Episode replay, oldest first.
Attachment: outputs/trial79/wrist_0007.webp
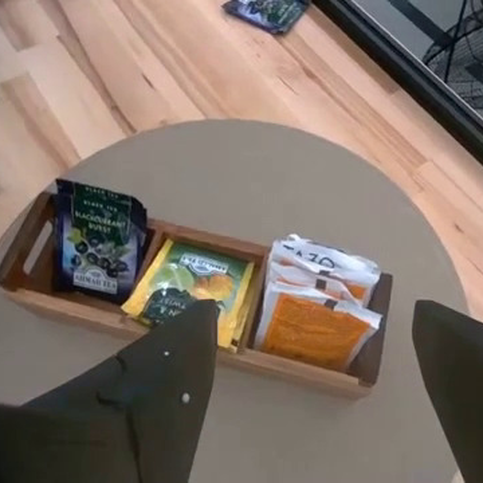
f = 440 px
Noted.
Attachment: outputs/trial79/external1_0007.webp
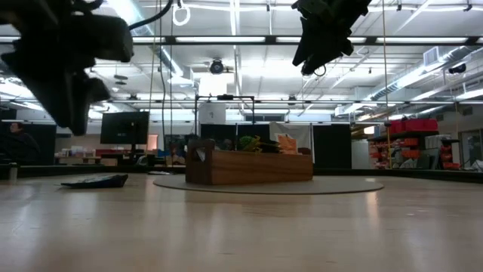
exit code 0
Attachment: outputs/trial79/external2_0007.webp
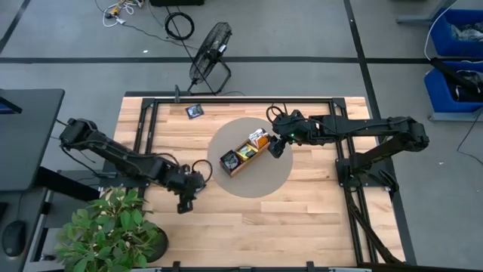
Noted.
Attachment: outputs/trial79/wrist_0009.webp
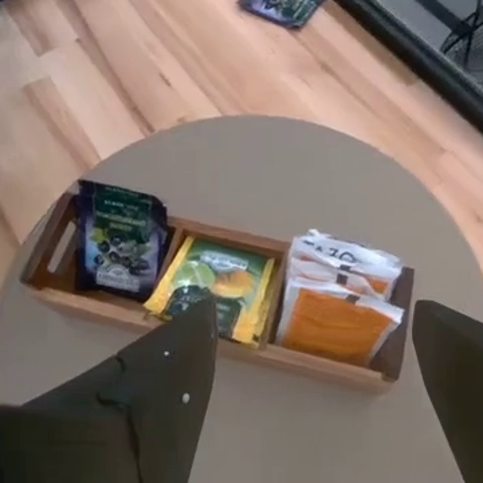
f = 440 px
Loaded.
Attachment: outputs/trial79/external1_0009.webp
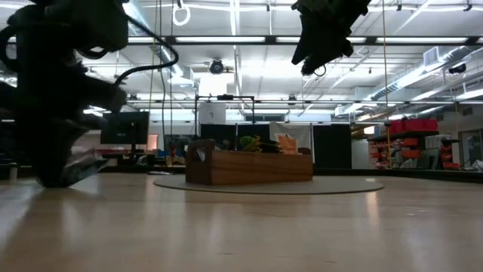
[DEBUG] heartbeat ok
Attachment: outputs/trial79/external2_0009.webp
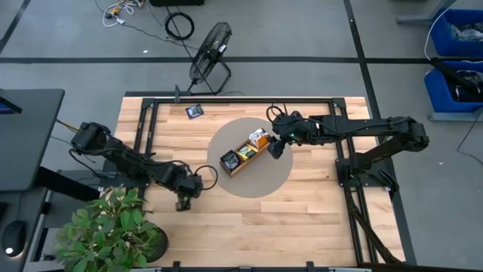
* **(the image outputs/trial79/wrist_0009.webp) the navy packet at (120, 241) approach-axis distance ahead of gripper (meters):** 0.189
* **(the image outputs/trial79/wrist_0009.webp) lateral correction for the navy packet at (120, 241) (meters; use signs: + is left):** 0.122
